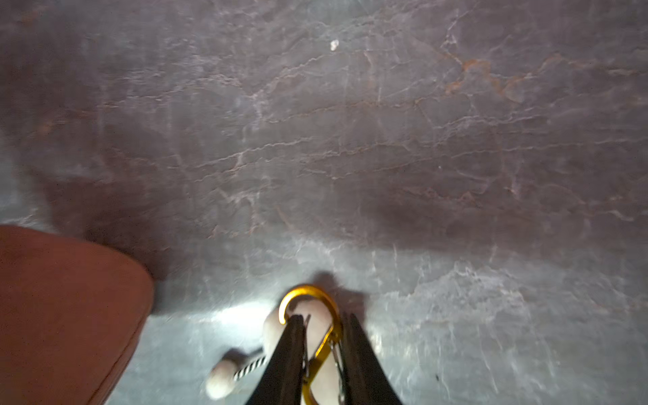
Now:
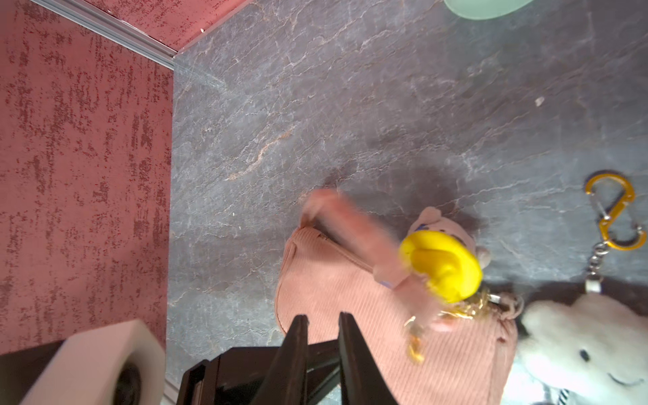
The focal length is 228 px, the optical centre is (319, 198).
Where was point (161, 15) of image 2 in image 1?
out of view
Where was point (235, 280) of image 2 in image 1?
out of view
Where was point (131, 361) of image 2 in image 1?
moved
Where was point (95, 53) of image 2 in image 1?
out of view
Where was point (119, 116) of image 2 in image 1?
out of view
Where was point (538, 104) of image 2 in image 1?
[332, 48]
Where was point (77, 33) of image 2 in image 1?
out of view
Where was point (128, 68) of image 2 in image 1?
out of view
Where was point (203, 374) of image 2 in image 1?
moved
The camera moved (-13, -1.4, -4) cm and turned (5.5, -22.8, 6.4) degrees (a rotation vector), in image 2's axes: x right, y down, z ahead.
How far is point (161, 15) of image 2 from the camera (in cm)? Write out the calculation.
Match in image 1: out of view, so can't triangulate
Estimated depth: about 49.1 cm
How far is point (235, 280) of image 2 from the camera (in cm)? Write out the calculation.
Match in image 1: out of view, so can't triangulate
Estimated depth: about 40.7 cm
